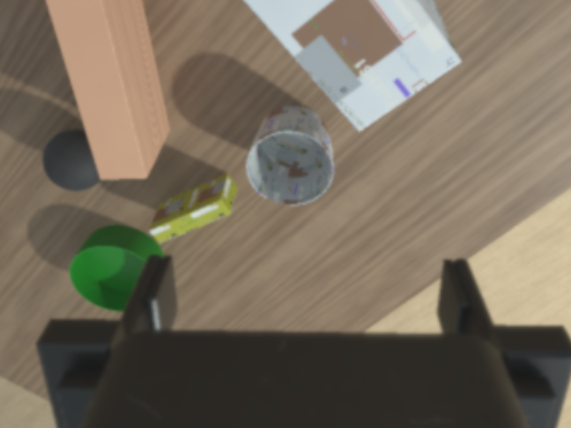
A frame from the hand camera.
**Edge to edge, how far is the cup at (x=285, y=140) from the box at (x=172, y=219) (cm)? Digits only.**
5

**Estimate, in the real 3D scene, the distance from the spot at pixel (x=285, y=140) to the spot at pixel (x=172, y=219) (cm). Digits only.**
15

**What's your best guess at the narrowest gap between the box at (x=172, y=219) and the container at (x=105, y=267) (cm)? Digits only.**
4

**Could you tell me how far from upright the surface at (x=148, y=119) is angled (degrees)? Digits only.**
0

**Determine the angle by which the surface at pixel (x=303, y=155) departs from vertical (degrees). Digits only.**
90

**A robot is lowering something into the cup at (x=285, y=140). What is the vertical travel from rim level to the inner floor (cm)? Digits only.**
6

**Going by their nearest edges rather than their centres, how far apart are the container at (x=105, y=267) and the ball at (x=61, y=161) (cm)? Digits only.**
8

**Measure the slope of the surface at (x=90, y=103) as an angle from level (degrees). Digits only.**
0

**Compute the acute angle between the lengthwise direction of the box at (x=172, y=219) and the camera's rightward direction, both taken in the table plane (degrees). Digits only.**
29

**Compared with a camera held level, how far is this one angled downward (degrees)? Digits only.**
53

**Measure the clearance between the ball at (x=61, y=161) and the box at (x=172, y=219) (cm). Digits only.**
7

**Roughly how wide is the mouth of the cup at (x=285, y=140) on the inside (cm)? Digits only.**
8

